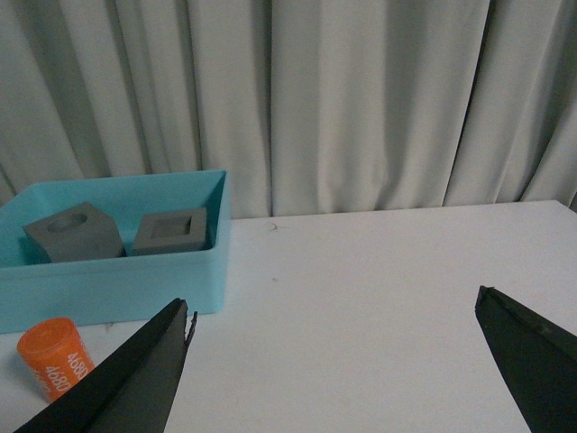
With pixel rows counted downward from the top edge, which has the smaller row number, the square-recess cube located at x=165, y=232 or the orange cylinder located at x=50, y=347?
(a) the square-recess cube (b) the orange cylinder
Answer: a
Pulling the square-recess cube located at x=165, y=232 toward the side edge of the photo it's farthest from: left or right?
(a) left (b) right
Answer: b
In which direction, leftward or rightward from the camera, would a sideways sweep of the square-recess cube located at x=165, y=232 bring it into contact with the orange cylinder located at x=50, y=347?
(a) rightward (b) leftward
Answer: b
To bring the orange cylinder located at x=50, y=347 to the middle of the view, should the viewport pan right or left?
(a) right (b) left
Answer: b
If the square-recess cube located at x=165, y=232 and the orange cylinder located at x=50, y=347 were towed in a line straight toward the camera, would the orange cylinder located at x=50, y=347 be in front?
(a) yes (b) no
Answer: a
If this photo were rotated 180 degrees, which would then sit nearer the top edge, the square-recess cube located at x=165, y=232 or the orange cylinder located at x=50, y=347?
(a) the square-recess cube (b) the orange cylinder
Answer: b
